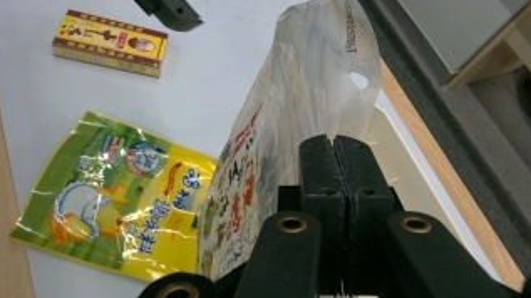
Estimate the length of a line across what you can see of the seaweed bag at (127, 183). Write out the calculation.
Actual size ≈ 14.1 cm
Opposite edges: (98, 265), (146, 133)
Size in pixels = √((146 - 98)² + (265 - 133)²) = 140 px
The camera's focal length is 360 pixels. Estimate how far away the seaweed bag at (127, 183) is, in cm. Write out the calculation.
Depth = focal length · actual size / size in pixels = 360 · 14.1 / 140 = 36.3 cm
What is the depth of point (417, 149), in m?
0.552
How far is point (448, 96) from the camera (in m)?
1.595
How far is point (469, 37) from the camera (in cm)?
145.9
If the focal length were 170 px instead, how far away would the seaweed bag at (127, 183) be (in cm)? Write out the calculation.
Depth = focal length · actual size / size in pixels = 170 · 14.1 / 140 = 17.1 cm
